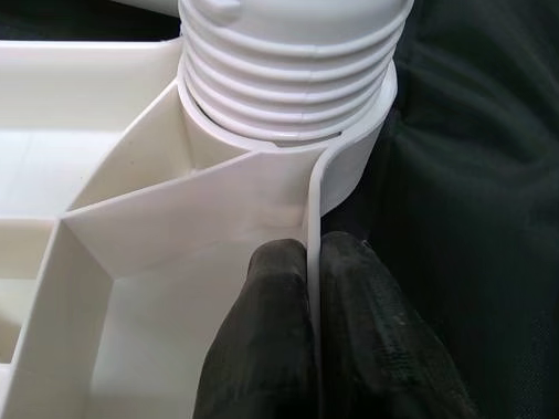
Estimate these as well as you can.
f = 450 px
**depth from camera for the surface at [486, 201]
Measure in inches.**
Maybe 5.3 in.

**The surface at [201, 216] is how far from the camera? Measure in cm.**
12.6 cm or so.

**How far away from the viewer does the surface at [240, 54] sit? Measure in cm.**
It's roughly 9.4 cm from the lens.

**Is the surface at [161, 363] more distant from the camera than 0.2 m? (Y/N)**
N.

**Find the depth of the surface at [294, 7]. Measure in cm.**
8.5 cm from the camera.

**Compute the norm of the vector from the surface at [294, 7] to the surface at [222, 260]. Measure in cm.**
My estimate is 7.8 cm.

